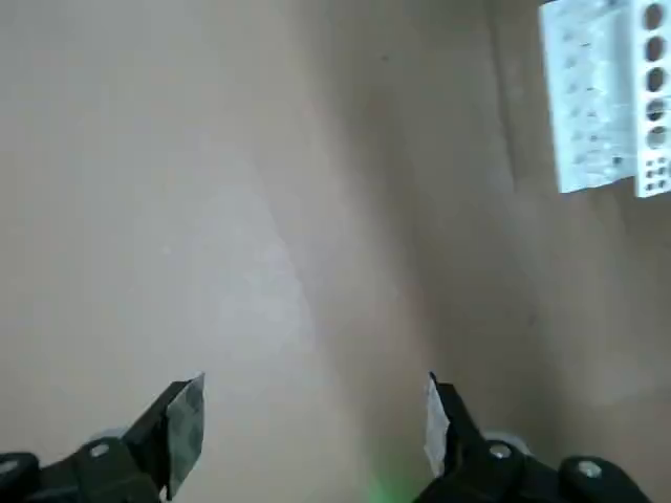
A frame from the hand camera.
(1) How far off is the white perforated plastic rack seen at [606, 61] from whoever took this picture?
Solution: 46.9 cm
